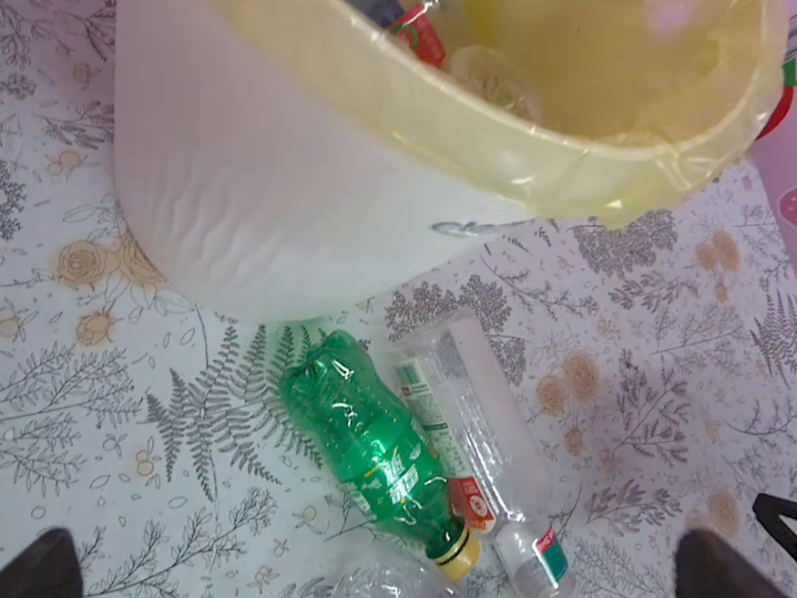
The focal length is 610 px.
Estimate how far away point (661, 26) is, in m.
0.29
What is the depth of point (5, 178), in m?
0.38
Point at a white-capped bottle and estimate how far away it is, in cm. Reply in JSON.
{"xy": [448, 374], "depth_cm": 40.4}
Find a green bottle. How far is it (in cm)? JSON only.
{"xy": [339, 400], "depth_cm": 37.1}
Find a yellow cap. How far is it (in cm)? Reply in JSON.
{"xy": [460, 560], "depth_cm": 38.7}
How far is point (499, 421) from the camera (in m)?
0.40
